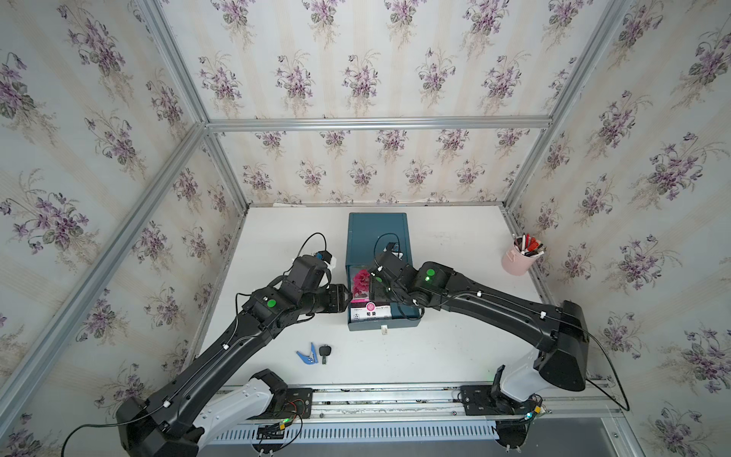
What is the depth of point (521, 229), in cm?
119.6
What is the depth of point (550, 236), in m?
1.04
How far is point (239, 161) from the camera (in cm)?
108.4
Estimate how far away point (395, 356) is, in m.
0.83
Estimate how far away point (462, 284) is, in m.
0.50
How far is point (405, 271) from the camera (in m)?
0.57
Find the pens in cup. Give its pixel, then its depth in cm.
(528, 246), 96.5 cm
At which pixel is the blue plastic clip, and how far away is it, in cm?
(312, 359), 80.1 cm
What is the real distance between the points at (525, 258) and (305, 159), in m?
0.88
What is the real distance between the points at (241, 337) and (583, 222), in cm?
99.9
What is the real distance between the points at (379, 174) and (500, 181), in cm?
52.3
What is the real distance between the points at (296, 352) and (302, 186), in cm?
66.0
